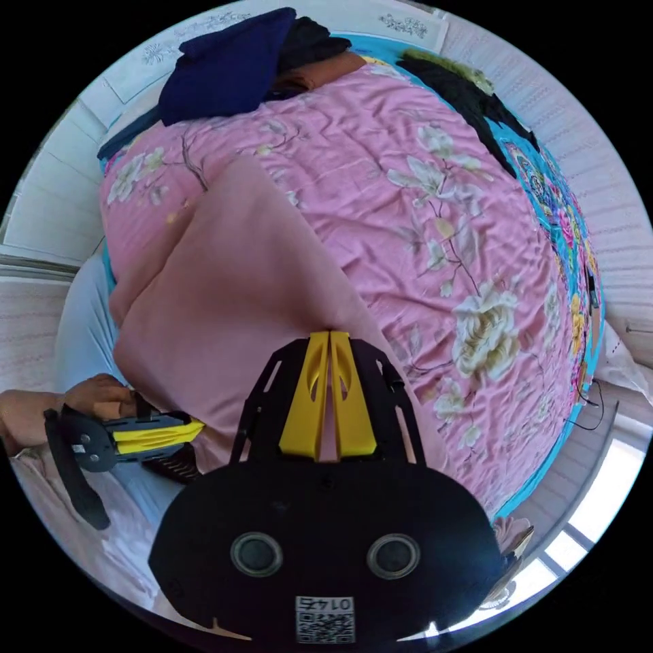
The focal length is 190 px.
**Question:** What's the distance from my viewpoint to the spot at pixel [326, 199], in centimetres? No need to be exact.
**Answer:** 20 centimetres

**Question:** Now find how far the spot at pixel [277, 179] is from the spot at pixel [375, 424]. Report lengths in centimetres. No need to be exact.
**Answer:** 27 centimetres

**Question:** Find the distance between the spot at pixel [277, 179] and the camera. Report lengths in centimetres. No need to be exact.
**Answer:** 19 centimetres

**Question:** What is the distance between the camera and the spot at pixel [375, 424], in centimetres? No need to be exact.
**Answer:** 7 centimetres

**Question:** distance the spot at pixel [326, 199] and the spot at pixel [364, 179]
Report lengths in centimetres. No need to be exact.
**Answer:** 6 centimetres

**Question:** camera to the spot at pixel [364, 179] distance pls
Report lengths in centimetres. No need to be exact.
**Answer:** 20 centimetres

